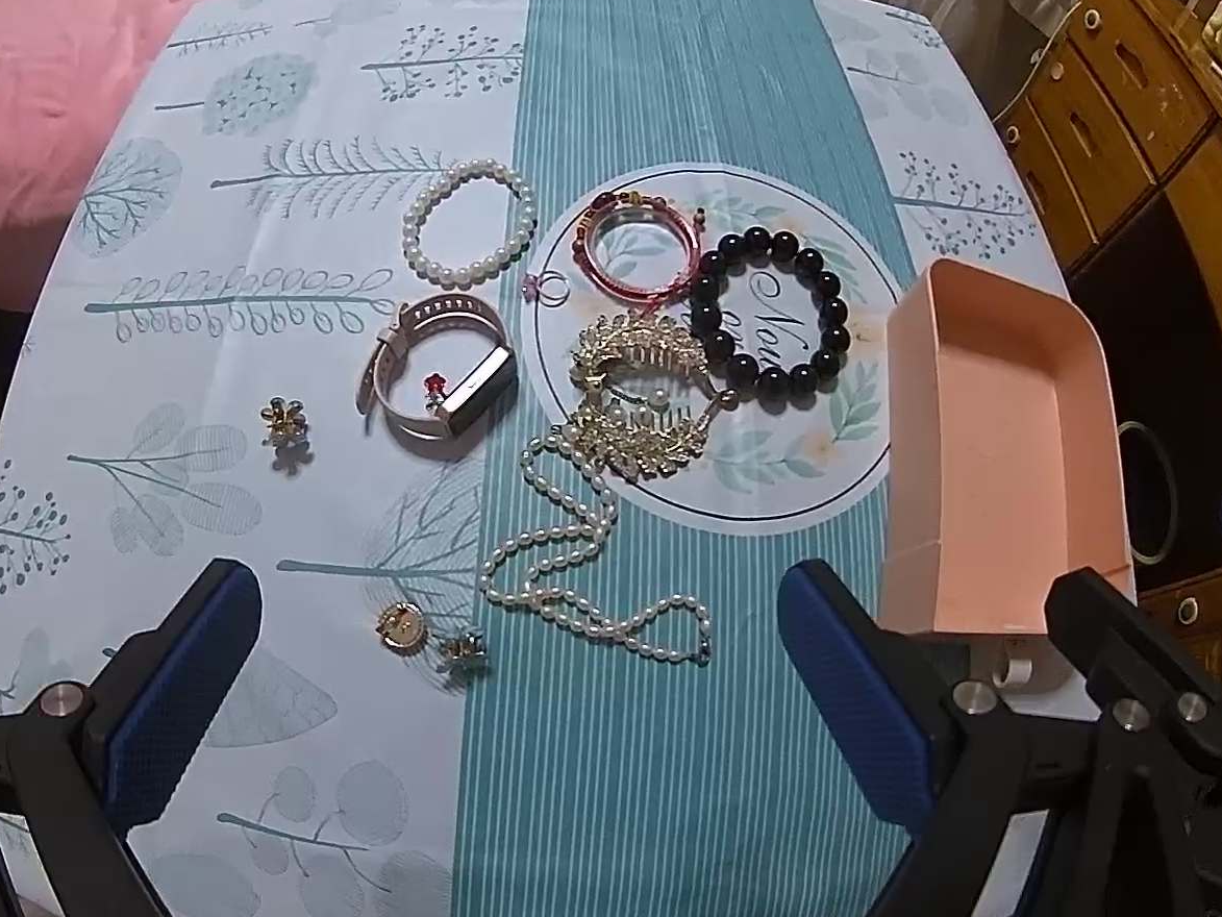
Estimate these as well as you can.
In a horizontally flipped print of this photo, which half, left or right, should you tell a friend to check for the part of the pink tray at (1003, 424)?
Left.

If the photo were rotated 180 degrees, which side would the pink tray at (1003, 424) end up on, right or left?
Left.

